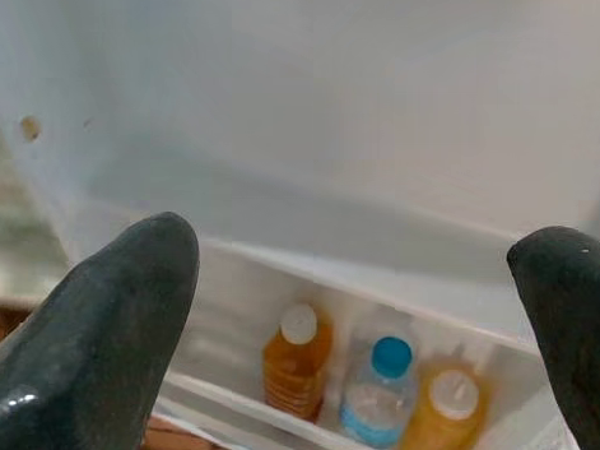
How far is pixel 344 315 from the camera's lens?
0.448 m

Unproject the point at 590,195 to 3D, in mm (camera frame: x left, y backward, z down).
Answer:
(-148, -257, -15)

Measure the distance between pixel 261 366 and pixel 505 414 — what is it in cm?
21.6

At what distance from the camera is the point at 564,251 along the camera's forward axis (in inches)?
3.35

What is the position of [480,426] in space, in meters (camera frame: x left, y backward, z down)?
(-0.148, -0.418, 0.164)

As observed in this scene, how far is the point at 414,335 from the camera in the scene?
1.411ft

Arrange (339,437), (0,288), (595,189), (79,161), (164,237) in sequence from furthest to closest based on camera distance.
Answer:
(0,288) > (339,437) > (79,161) > (595,189) > (164,237)

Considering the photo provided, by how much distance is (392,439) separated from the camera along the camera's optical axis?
46.0 centimetres

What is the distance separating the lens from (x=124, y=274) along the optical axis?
0.239ft

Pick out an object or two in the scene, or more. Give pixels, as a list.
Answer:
- blue-capped water bottle [378, 391]

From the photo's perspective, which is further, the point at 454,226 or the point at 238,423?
the point at 238,423

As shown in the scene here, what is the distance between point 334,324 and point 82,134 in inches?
10.14

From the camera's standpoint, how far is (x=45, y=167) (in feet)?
1.049

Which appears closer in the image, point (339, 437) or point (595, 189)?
point (595, 189)

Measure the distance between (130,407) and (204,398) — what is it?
461 millimetres

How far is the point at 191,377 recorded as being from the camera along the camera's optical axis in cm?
50.1

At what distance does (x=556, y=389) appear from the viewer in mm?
85

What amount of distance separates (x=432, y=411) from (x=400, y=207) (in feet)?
0.701
